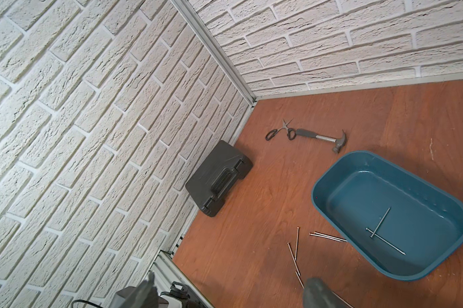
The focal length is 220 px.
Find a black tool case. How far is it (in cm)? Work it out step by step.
Location: (226, 166)
Endpoints: (197, 204), (238, 150)
Size in pixels = √((238 − 197)² + (204 − 150)²) = 68 px
True size ≈ 23.3 cm
Distance = focal length × true size ÷ size in pixels = 220 × 23.3 ÷ 68 = 75.4 cm
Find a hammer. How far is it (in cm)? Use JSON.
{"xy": [339, 142], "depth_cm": 60.6}
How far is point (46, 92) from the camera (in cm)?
59.7
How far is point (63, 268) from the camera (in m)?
0.68
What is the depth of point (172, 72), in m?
0.82
